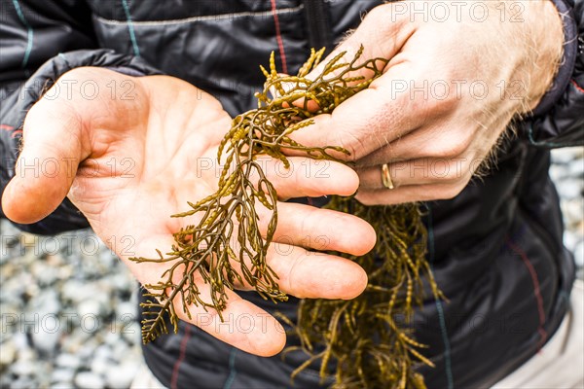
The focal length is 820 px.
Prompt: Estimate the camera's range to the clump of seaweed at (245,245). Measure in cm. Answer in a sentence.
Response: The distance between the lens and the clump of seaweed at (245,245) is 44.4 cm.

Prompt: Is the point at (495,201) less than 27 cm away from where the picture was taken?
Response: no

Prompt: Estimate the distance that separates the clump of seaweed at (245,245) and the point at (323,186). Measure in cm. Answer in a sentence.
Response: Measured in 3D, the distance from the clump of seaweed at (245,245) to the point at (323,186) is 6.0 cm.

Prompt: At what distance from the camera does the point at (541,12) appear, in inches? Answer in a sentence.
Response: From the lens, the point at (541,12) is about 18.6 in away.

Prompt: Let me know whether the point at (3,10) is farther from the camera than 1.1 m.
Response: no

